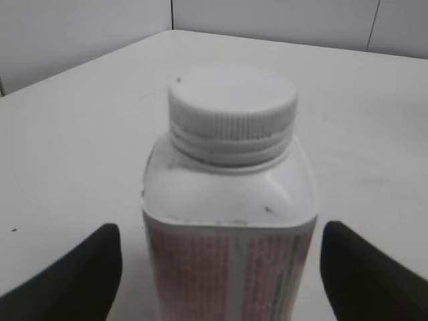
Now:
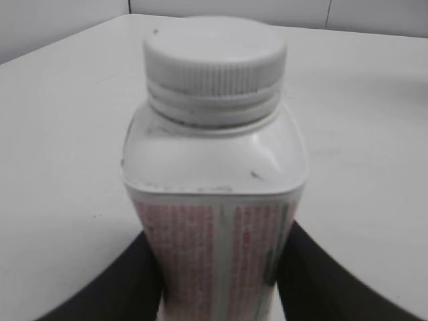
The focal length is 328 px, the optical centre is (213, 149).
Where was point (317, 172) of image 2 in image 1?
[360, 204]
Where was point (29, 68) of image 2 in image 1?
[78, 80]
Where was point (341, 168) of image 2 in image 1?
[385, 202]
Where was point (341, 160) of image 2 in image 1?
[385, 193]
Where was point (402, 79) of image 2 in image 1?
out of view
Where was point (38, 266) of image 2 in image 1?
hidden
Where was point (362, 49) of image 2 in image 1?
[405, 74]
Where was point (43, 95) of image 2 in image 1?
[91, 108]
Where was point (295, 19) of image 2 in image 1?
[336, 40]
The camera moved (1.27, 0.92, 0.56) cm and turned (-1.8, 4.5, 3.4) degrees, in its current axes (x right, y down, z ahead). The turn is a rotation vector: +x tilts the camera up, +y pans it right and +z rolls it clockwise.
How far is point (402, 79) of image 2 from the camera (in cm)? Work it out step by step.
Match in image 1: out of view, so can't triangulate
Depth by eye: about 40.6 cm
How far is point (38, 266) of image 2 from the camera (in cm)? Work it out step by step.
Match in image 1: hidden, so can't triangulate
Depth by eye: about 17.9 cm
